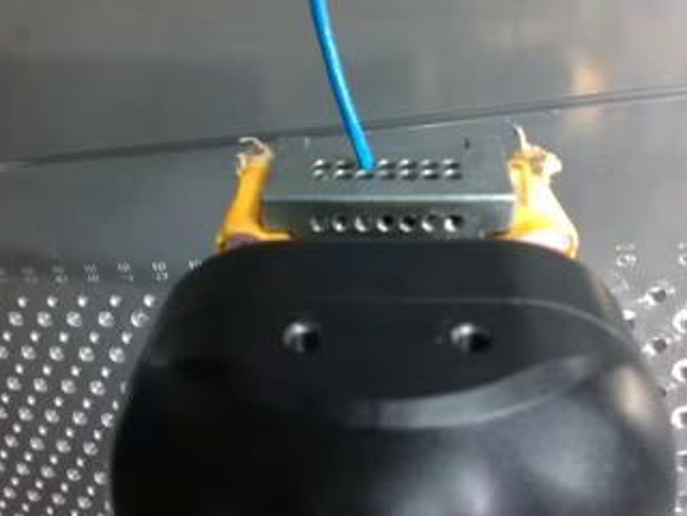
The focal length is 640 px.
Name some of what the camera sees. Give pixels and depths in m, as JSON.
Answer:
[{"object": "grey metal connector", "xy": [389, 201], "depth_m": 0.118}]

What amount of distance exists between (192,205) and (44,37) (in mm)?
92

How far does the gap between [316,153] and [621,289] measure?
0.147 meters

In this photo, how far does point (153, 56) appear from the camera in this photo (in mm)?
261

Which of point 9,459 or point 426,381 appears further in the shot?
point 9,459

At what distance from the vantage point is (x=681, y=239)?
0.711ft

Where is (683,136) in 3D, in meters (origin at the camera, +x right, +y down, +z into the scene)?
(0.110, -0.039, 0.205)

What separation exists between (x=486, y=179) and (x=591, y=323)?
48mm

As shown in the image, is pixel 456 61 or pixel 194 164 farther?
pixel 194 164

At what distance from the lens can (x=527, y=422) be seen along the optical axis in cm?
6.8

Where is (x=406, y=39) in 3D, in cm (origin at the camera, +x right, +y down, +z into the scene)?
(2.2, -7.6, 22.5)

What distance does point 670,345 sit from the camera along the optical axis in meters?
0.231

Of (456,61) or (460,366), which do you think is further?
(456,61)

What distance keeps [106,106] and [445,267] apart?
231 millimetres

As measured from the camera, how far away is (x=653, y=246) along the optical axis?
221 millimetres

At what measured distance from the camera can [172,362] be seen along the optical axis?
0.077m

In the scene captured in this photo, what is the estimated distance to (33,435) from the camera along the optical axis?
1.247 feet

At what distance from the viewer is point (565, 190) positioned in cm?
22.4
